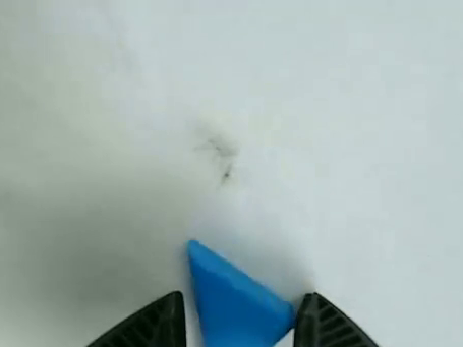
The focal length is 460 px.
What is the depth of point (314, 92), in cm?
11.3
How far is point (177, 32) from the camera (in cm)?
10.8
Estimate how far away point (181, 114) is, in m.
0.116
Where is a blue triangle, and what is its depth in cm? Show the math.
Position in the image: (235, 314)
Edges: (199, 320), (291, 304)
Apparent size = √((291 - 199)² + (320 - 304)²) = 93 px
Actual size ≈ 2.7 cm
Distance = focal length × actual size / apparent size = 460 × 2.7 / 93 = 13.4 cm
